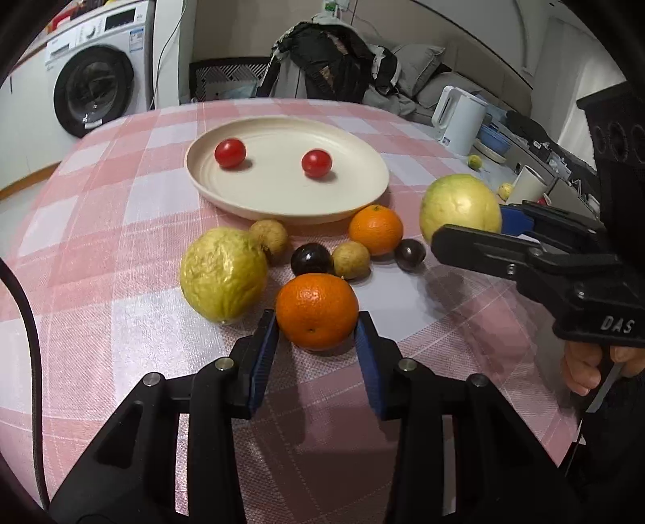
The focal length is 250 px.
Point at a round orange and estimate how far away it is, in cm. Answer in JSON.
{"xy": [317, 306], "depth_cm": 10.7}
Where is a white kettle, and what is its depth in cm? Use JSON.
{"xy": [460, 111], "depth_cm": 60.5}
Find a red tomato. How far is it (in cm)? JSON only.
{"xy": [317, 162], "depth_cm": 21.9}
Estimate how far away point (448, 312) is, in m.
0.16
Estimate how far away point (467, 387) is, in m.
0.06
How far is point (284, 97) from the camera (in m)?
0.99
